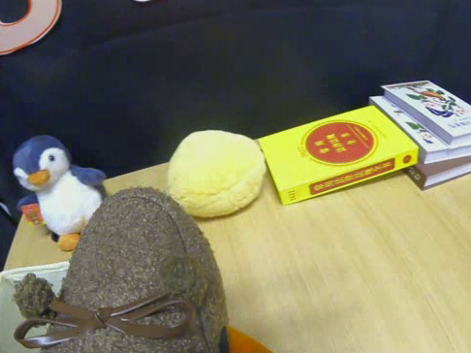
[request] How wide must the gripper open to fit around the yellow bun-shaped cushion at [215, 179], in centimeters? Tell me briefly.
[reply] Around 15.5cm, I'd say.
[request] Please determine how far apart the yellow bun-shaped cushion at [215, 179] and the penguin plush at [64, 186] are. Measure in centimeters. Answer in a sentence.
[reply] That's roughly 26.4cm.
